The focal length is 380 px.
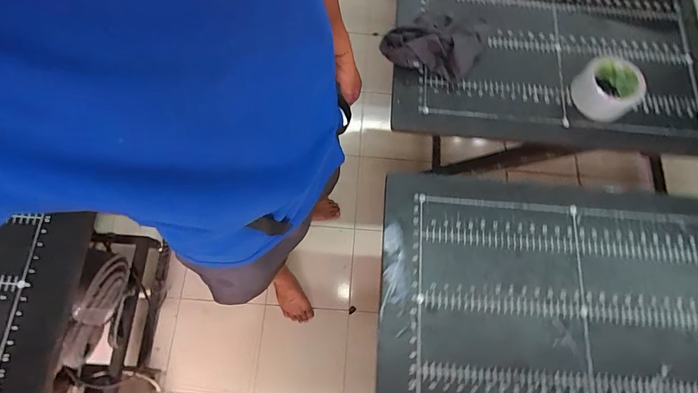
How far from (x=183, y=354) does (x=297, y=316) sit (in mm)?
416

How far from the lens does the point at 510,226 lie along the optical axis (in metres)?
0.614

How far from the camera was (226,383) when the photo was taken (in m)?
1.320

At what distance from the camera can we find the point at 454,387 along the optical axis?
534mm

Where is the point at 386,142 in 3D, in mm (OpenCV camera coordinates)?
(161, -231, 1633)

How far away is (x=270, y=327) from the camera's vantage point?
1415mm

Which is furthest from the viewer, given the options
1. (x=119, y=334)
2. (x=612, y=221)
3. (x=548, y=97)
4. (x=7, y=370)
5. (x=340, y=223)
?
(x=340, y=223)

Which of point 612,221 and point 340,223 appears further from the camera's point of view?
point 340,223

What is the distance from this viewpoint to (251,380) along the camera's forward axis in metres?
1.335

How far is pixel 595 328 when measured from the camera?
1.844 feet

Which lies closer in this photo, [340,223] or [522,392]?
[522,392]

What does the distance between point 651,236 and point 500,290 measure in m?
0.282

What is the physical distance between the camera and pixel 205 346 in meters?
1.354

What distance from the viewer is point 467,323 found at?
0.562 meters

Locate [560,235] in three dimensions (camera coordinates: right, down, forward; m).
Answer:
(0.346, 0.064, 0.614)

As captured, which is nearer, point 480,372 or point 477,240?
point 480,372

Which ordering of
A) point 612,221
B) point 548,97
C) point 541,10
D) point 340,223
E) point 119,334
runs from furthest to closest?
point 340,223 > point 119,334 > point 541,10 > point 548,97 > point 612,221

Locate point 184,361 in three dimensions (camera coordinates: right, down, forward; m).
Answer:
(-0.580, 0.583, 1.326)

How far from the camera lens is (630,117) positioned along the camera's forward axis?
76.2 centimetres

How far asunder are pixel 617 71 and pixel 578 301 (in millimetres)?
434

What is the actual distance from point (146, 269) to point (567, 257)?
47.91 inches

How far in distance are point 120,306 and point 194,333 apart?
314 mm

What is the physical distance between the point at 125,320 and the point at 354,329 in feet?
2.470
